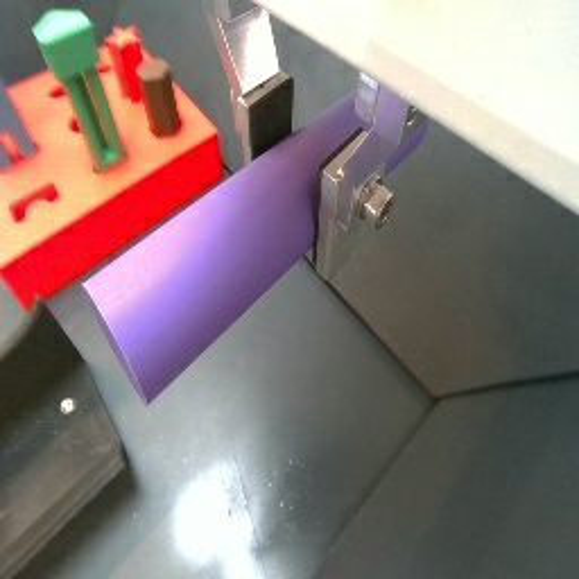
Can you tell how far the spot at <204, 84> is from the camera (inches)?
Answer:
17.5 inches
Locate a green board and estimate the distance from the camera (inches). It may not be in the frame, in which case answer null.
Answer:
null
Tell me the distance from the camera to the spot at <439, 374>. (Unit: inches)
Answer:
10.9 inches
Find the depth of the board at <96, 200>. (Unit: inches)
It may not be in the frame, in which case answer null.
Answer:
13.2 inches
